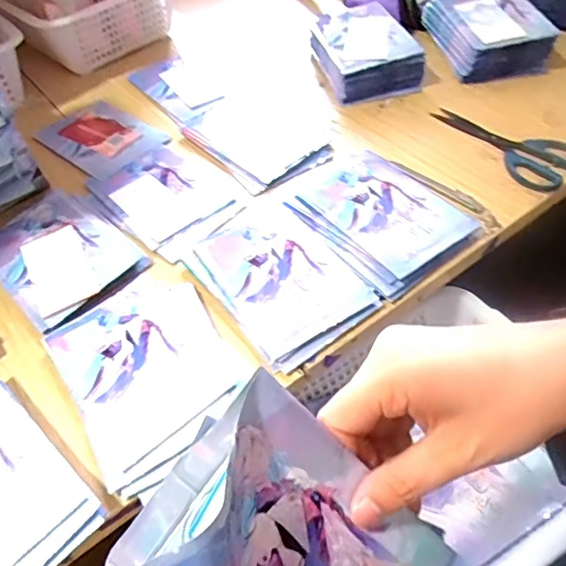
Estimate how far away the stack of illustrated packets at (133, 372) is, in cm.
49.8
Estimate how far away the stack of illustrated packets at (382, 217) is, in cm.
60.1
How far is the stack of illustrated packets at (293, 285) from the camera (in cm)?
55.5
